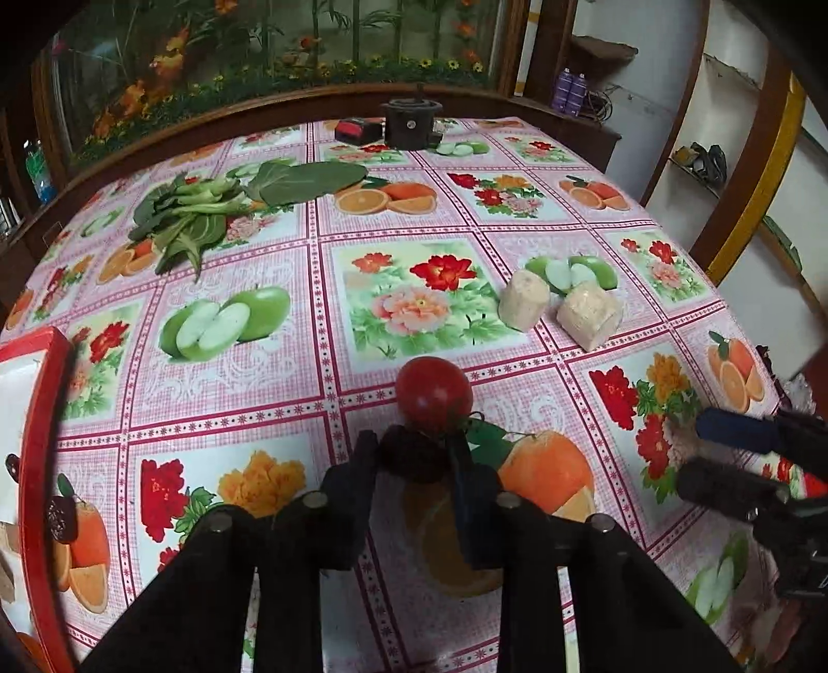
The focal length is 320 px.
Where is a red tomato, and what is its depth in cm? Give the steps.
Position in the image: (433, 396)
Edge pixels: (431, 356), (437, 434)
Size in the image = sqrt((437 - 431)**2 + (434 - 356)**2) = 78 px
Actual size ~ 3.1 cm
Depth = focal length * actual size / size in the image = 320 * 3.1 / 78 = 12.7 cm
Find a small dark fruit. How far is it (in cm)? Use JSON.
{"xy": [414, 461], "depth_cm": 11.1}
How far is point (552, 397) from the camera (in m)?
0.149
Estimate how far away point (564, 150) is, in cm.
35.4
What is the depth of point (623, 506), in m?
0.117
